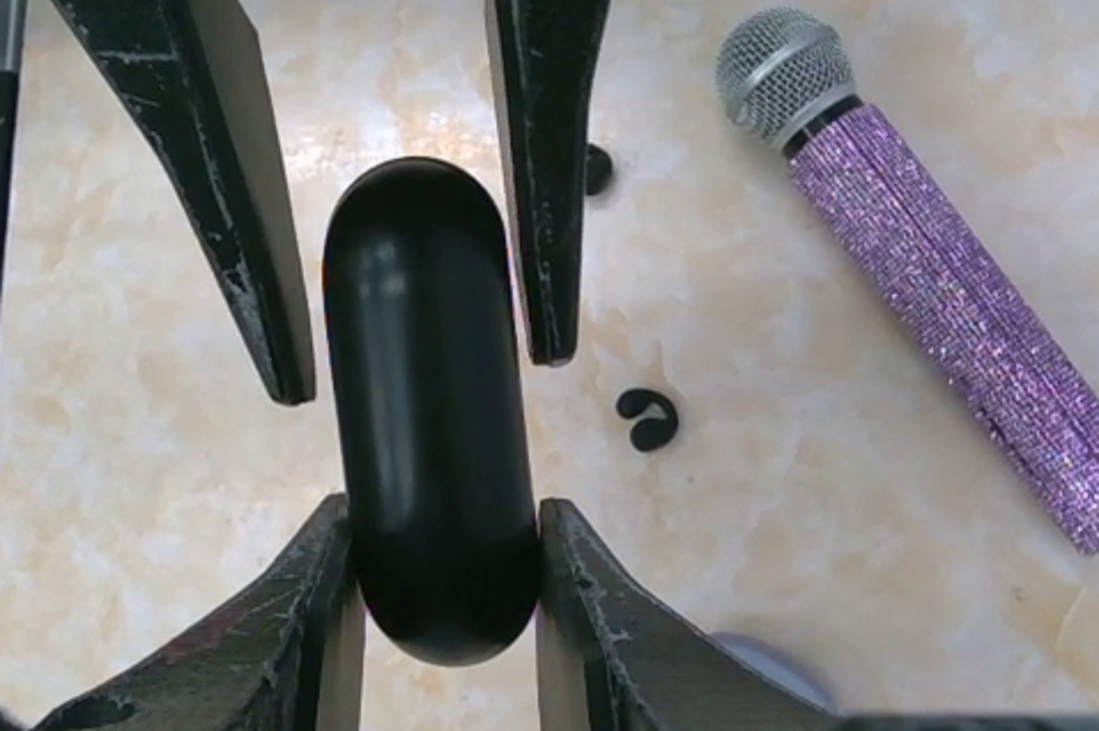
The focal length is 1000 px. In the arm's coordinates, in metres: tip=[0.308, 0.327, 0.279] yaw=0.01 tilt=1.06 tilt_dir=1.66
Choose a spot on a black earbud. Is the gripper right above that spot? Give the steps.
Black earbud: pixel (642, 401)
Going straight down, the gripper lands at: (457, 521)
Error right in the image ≈ 0.038 m
Error up in the image ≈ 0.061 m
Image right, in the arm's axes = (cos(yaw), sin(yaw)) = (cos(0.01), sin(0.01)) = (1.000, 0.010)
Image up, in the arm's axes = (-sin(yaw), cos(yaw)) = (-0.010, 1.000)
Move = error right × image right + error up × image up = 0.038 × (1.000, 0.010) + 0.061 × (-0.010, 1.000) = (0.037, 0.061) m
Goal = tip + move = (0.308, 0.327) + (0.037, 0.061) = (0.345, 0.388) m
Distance to move = √(0.037² + 0.061²) = 0.071 m
Lined up (within 0.02 m)? 0.071 ≥ 0.02, so no
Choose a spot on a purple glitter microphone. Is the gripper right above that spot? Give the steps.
Purple glitter microphone: pixel (785, 77)
Going straight down, the gripper lands at: (457, 521)
Error right in the image ≈ 0.093 m
Error up in the image ≈ 0.176 m
Image right, in the arm's axes = (cos(yaw), sin(yaw)) = (cos(0.01), sin(0.01)) = (1.000, 0.010)
Image up, in the arm's axes = (-sin(yaw), cos(yaw)) = (-0.010, 1.000)
Move = error right × image right + error up × image up = 0.093 × (1.000, 0.010) + 0.176 × (-0.010, 1.000) = (0.091, 0.177) m
Goal = tip + move = (0.308, 0.327) + (0.091, 0.177) = (0.399, 0.504) m
Distance to move = √(0.091² + 0.177²) = 0.199 m
Lined up (within 0.02 m)? 0.199 ≥ 0.02, so no
